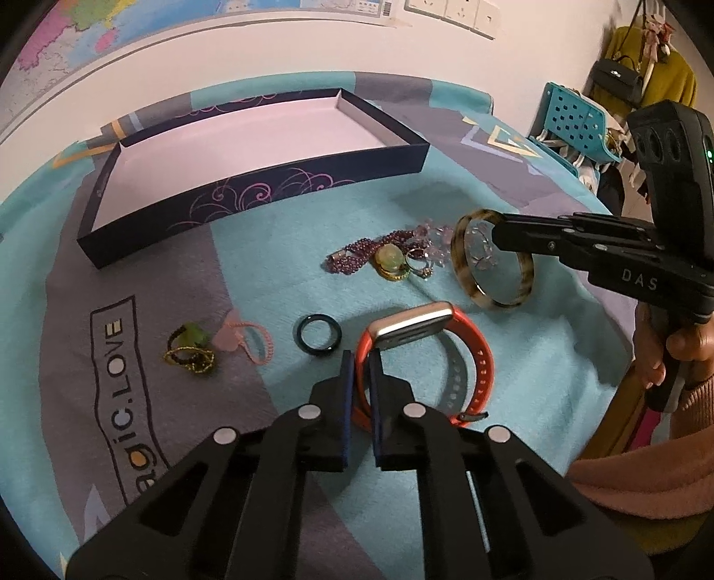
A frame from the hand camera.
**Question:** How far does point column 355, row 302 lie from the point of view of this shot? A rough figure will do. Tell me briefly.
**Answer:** The depth is 15 cm.

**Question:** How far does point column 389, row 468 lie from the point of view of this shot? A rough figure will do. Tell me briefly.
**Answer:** The depth is 7 cm.

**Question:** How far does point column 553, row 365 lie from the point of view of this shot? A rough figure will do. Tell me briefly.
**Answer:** The depth is 14 cm.

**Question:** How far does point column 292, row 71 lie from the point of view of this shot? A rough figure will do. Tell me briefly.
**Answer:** The depth is 31 cm.

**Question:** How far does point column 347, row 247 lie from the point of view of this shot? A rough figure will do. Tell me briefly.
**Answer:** The depth is 17 cm.

